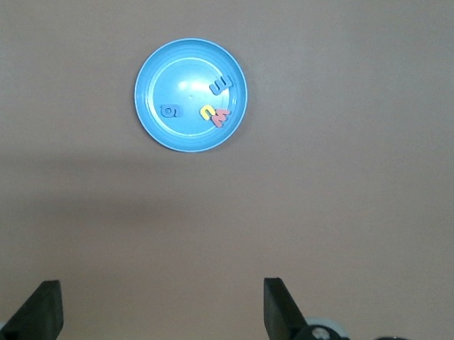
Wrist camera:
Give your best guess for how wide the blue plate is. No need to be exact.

roughly 197 mm

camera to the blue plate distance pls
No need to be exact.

roughly 616 mm

